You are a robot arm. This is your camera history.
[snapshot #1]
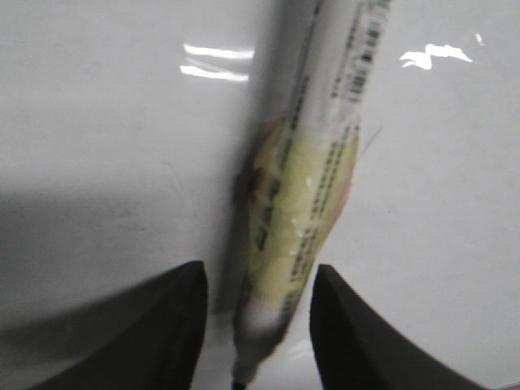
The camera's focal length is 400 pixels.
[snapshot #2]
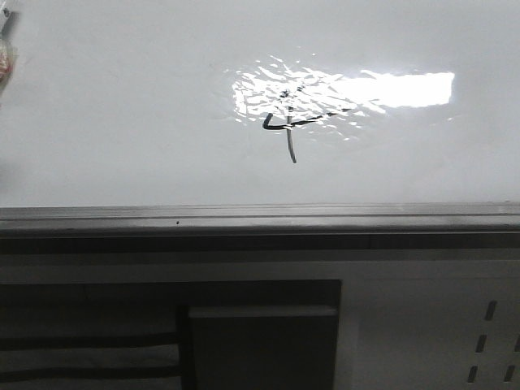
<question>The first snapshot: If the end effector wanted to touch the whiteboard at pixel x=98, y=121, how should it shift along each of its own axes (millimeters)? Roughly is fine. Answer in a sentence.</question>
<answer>38 mm to the left, 51 mm up and 3 mm back to get there.</answer>
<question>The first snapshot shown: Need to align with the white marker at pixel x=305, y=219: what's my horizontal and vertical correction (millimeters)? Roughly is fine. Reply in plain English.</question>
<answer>10 mm to the right and 32 mm up to line up with the white marker at pixel x=305, y=219.</answer>
